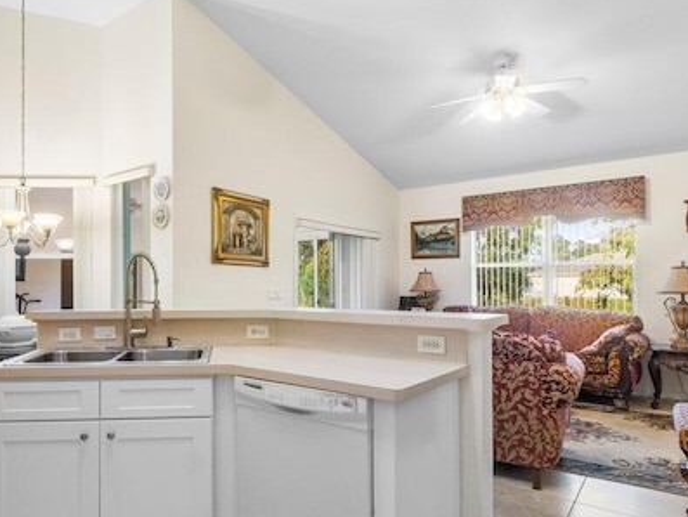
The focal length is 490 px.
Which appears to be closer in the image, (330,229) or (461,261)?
(330,229)

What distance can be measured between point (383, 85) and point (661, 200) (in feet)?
10.7

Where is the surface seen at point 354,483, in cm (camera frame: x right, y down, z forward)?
(3, 75, 161)

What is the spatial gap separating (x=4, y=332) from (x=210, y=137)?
7.44ft

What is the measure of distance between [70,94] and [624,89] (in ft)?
16.6

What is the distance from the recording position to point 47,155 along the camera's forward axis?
4.40 m

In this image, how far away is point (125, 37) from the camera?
4.29 meters

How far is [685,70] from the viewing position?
4549 mm

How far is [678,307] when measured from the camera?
17.7 ft

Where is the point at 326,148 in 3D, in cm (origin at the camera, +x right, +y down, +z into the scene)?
(-24, -124, 568)

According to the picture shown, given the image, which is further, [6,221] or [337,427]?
[6,221]

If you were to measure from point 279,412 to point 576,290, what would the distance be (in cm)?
537

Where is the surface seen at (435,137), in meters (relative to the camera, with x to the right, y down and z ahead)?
(0.98, -1.34, 5.86)

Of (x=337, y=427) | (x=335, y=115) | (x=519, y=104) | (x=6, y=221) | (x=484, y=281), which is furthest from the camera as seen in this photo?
(x=484, y=281)

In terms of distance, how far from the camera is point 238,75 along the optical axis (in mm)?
4491

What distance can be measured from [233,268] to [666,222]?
4.63 m

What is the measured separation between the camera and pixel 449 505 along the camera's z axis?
1943 mm

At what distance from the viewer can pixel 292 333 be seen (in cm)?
257

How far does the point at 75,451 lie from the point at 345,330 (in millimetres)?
1308

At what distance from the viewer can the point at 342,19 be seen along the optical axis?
13.6 feet

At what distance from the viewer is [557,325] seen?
19.5 feet

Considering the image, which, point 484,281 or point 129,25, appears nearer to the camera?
point 129,25

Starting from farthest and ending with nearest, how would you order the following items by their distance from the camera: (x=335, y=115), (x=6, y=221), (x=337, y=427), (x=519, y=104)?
1. (x=335, y=115)
2. (x=519, y=104)
3. (x=6, y=221)
4. (x=337, y=427)
